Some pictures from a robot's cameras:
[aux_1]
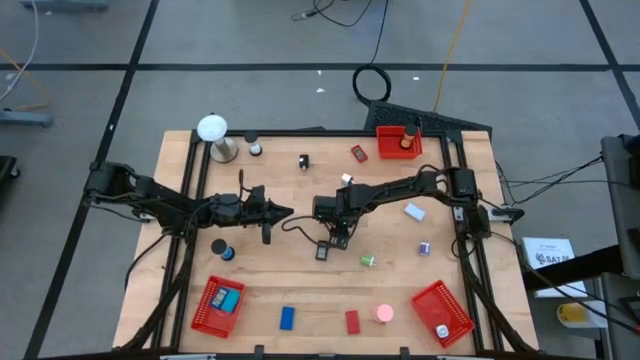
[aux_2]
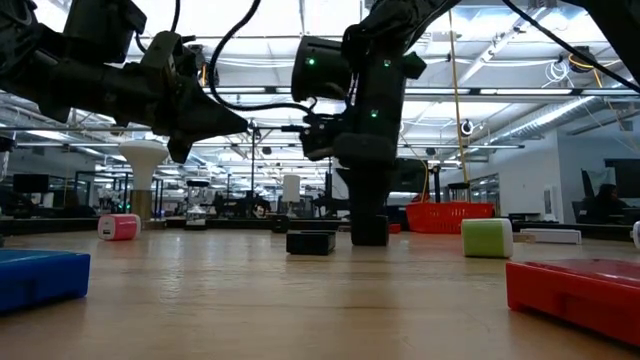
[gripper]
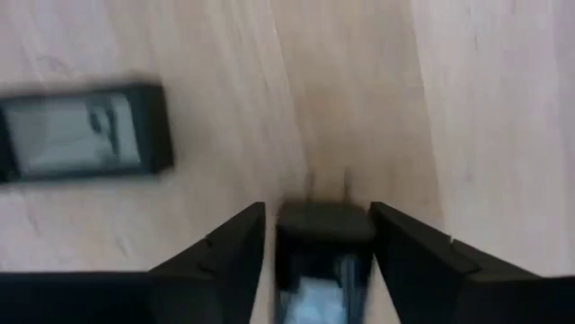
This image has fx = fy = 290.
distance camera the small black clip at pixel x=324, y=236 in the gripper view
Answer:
about 8.5 cm
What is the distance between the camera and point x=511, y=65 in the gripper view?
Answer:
about 10.1 cm
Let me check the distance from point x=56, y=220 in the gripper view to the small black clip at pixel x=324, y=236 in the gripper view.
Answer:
about 11.3 cm
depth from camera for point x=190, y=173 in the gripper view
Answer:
about 11.4 cm
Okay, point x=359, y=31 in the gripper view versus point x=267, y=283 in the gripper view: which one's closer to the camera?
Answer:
point x=359, y=31 in the gripper view
